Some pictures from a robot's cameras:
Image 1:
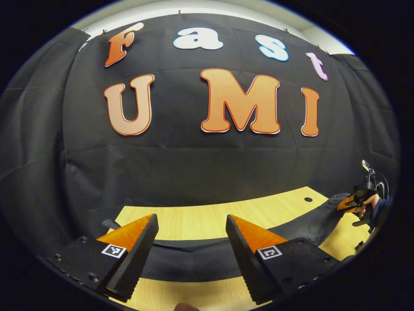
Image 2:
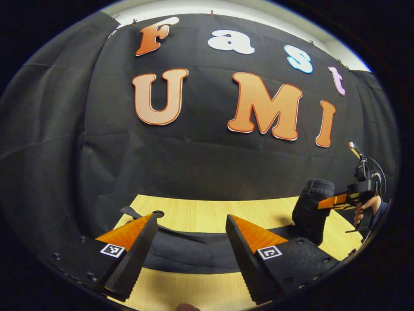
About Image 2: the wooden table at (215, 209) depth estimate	672 mm
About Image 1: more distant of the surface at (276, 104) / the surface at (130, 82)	the surface at (276, 104)
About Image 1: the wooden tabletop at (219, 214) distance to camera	647 mm
